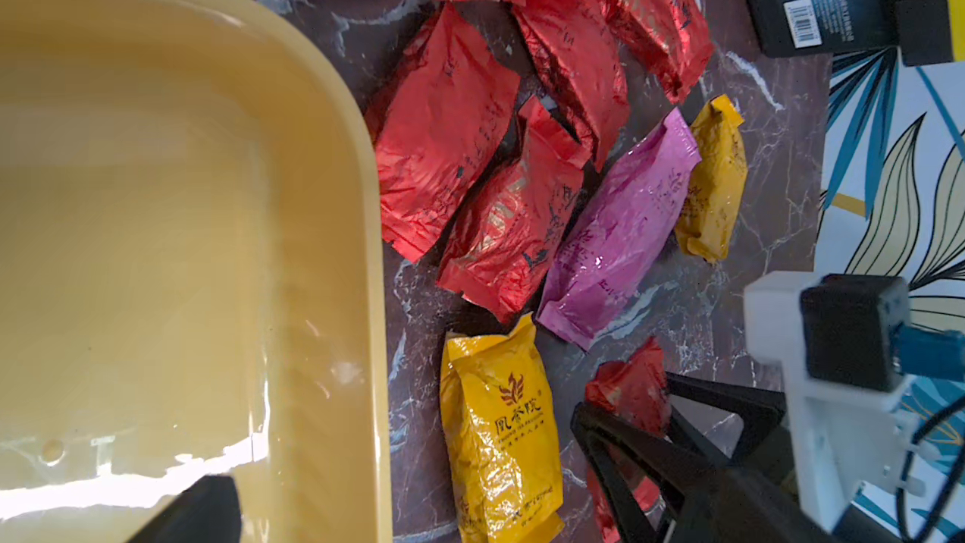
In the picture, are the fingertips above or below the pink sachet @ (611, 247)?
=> below
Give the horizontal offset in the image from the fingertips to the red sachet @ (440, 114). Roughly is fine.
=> left 15 millimeters
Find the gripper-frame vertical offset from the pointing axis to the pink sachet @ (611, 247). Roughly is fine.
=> down 61 millimeters
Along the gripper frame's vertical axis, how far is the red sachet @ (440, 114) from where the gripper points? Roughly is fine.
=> up 23 millimeters
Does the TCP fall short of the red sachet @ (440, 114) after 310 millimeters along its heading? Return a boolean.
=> false
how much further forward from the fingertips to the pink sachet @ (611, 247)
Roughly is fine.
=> ~185 millimeters
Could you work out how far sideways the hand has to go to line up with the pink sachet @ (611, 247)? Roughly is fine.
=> right 77 millimeters
